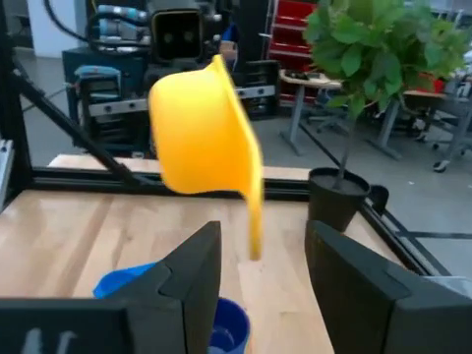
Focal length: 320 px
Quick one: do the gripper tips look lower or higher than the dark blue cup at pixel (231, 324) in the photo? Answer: Higher.
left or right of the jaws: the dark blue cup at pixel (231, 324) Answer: Left.
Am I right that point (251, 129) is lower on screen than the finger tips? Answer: No.
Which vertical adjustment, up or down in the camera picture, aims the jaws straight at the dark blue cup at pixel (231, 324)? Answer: Down.
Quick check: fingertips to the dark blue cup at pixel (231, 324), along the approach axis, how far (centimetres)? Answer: 18.2 cm.
